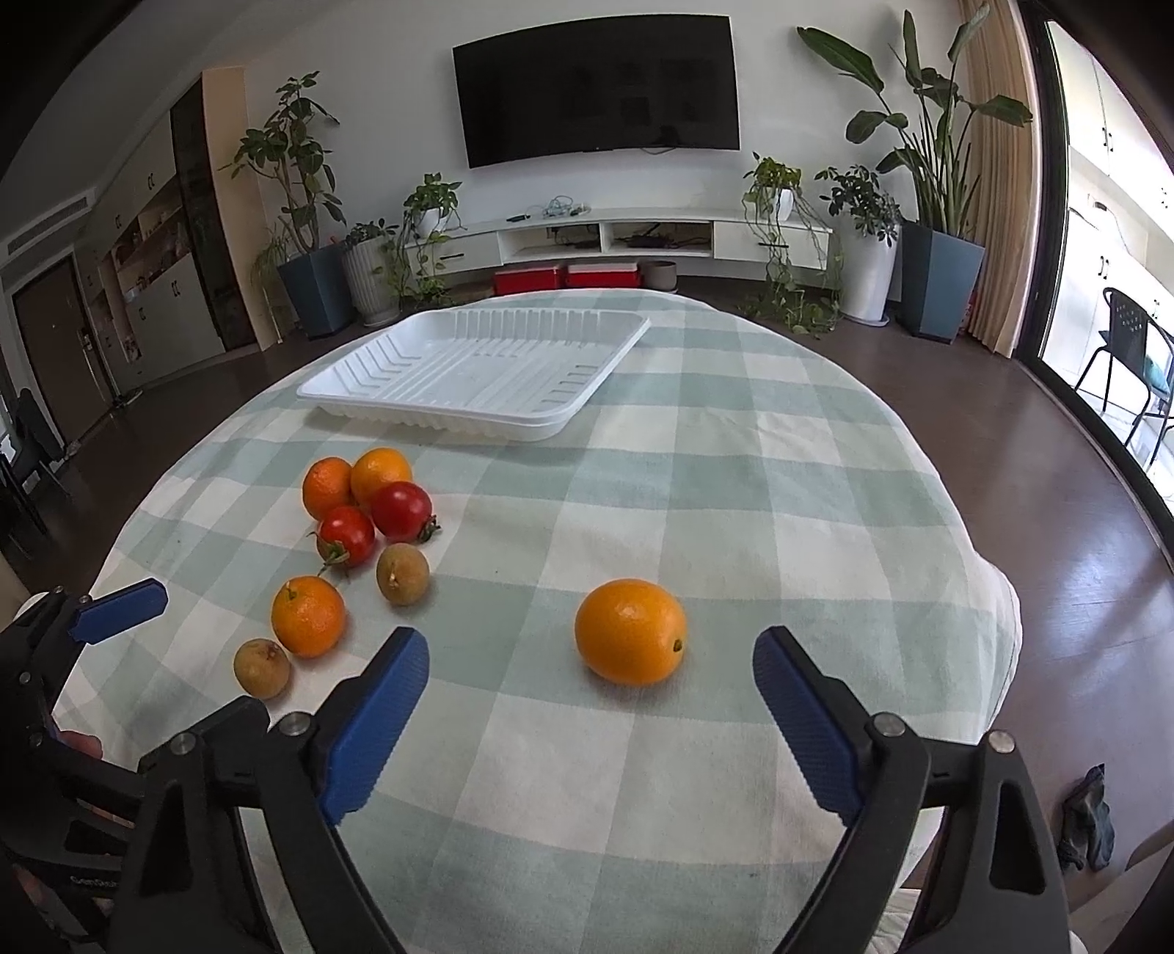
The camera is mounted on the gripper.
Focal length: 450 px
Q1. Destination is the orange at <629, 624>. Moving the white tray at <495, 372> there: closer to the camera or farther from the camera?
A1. Closer

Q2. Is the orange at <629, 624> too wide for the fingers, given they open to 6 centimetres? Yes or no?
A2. No

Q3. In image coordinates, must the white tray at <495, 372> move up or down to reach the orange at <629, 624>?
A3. Down

